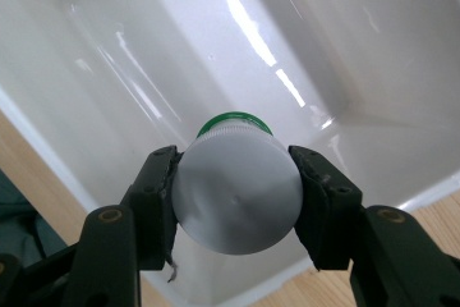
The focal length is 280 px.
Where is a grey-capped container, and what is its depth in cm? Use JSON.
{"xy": [237, 192], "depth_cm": 8.1}
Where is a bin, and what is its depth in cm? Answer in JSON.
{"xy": [132, 77], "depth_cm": 23.6}
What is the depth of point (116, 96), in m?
0.241
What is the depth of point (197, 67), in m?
0.231
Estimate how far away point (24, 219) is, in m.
0.456
